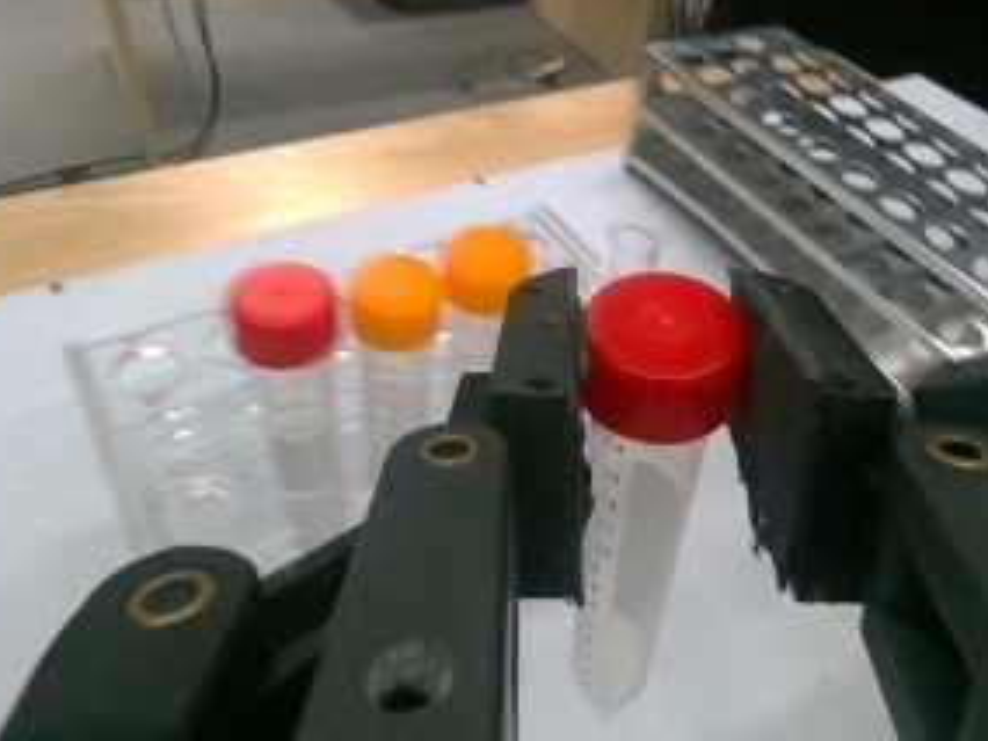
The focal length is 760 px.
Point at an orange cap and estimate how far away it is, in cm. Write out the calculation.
Position in the image: (488, 252)
Edge pixels: (488, 227), (488, 314)
Apparent size = 314 − 227 = 87 px
True size ≈ 2.1 cm
Depth = focal length × true size / apparent size = 760 × 2.1 / 87 = 18.3 cm
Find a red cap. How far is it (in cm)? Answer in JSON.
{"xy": [666, 332], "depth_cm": 10.4}
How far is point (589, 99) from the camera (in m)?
0.539
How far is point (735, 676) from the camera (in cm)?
23.5
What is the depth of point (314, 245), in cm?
35.2
